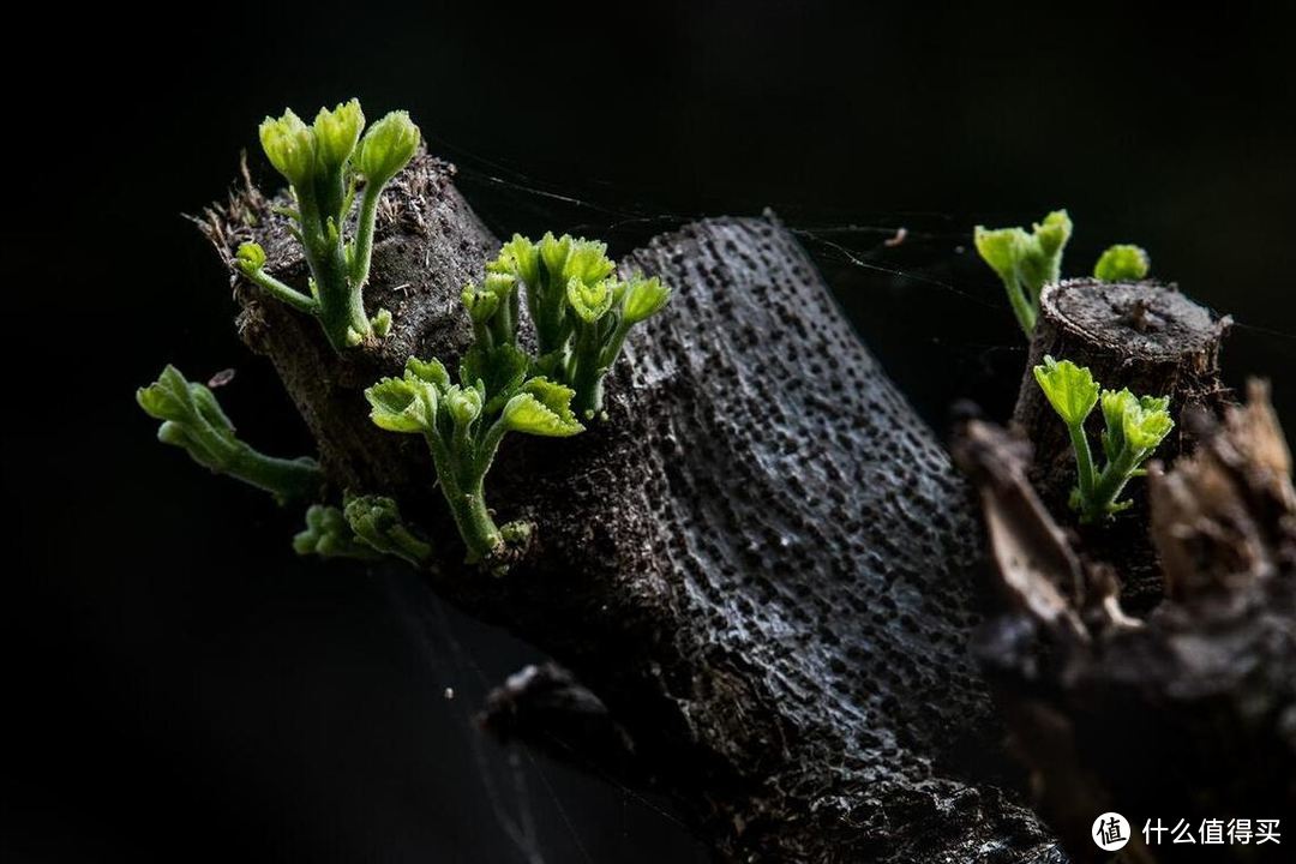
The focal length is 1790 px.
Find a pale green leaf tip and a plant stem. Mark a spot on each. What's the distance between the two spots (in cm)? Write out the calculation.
Pale green leaf tip: pixel (289, 147), depth ≈ 22.2 cm
Plant stem: pixel (330, 276), depth ≈ 23.3 cm
Offset in the image plane ≈ 1.6 cm
Depth offset = 23.3 - 22.2 = 1.1 cm
Distance = sqrt(offset in the image plane^2 + depth offset^2) = sqrt(1.6^2 + 1.1^2) = 1.9 cm
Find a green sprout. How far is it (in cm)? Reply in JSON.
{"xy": [329, 210], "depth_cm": 22.9}
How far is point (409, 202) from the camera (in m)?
0.251
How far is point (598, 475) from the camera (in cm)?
25.4
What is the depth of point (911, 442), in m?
0.292
